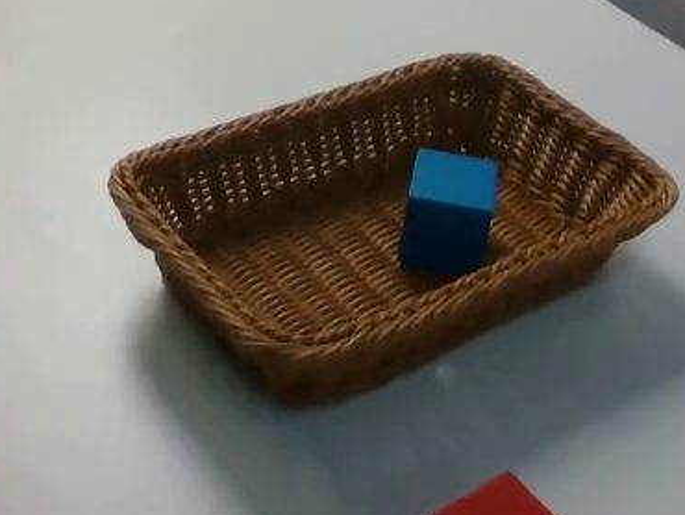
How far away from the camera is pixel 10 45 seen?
33.19 inches

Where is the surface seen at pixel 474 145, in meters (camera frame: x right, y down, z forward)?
(0.091, -0.077, 0.779)

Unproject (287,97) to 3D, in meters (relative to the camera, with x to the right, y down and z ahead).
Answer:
(-0.040, -0.116, 0.828)

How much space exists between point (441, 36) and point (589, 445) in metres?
0.432

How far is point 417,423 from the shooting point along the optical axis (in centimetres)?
59.2

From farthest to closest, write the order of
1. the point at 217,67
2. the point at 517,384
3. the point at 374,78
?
the point at 217,67 → the point at 374,78 → the point at 517,384

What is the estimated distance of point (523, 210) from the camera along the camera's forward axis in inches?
29.10

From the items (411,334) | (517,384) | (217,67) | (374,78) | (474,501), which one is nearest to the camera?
(474,501)

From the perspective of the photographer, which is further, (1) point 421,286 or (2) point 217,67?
(2) point 217,67

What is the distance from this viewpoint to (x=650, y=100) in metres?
0.871

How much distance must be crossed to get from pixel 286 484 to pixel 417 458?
0.070 m

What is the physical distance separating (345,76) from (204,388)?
0.338m

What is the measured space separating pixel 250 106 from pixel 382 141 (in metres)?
0.119

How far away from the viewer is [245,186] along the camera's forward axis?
2.249 feet

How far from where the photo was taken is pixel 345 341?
20.91 inches

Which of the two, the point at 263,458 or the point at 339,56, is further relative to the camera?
the point at 339,56

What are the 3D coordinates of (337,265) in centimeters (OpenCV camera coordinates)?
(-0.3, 0.5, 67.2)

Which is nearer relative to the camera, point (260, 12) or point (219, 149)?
point (219, 149)

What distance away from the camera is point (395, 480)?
56.0 centimetres

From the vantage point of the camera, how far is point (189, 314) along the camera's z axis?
64.1 cm

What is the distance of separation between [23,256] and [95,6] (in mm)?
305

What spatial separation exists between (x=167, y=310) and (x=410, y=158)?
20.8 cm

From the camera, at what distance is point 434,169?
66.0 cm
